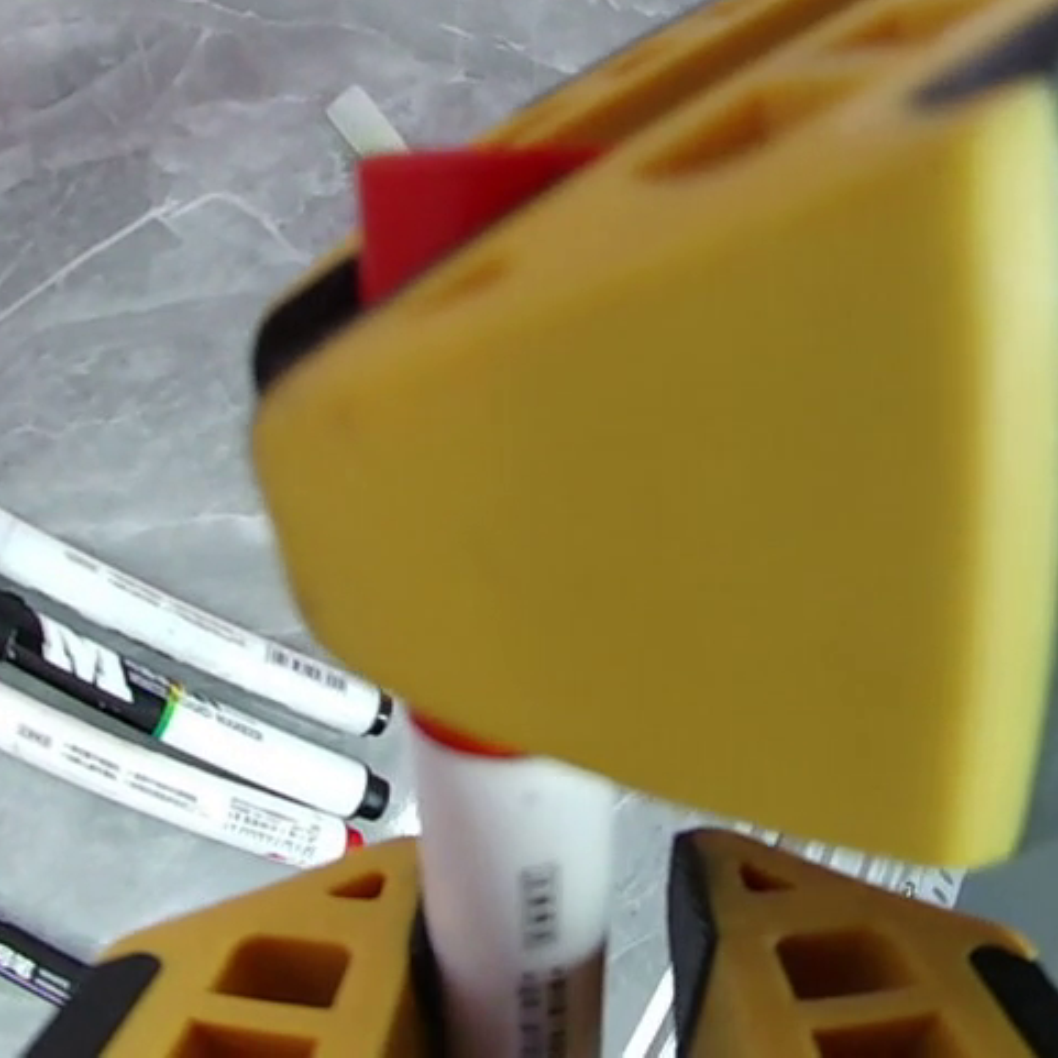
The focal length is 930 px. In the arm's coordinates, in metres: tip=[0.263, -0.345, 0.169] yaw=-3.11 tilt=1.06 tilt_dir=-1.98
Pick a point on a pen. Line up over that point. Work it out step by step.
Pen: pixel (515, 876)
Where the gripper would land: (593, 864)
Error right in the image ≈ -0.022 m
Error up in the image ≈ 0.001 m
Image right, in the arm's axes = (cos(yaw), sin(yaw)) = (cos(-3.11), sin(-3.11)) = (-1.000, -0.032)
Image up, in the arm's axes = (-sin(yaw), cos(yaw)) = (0.032, -1.000)
Move = error right × image right + error up × image up = -0.022 × (-1.000, -0.032) + 0.001 × (0.032, -1.000) = (0.022, 0.000) m
Goal = tip + move = (0.263, -0.345) + (0.022, 0.000) = (0.285, -0.345) m
Length of the move = √(0.022² + 0.000²) = 0.022 m
Already lined up (within 0.02 m)? 0.022 ≥ 0.02, so no
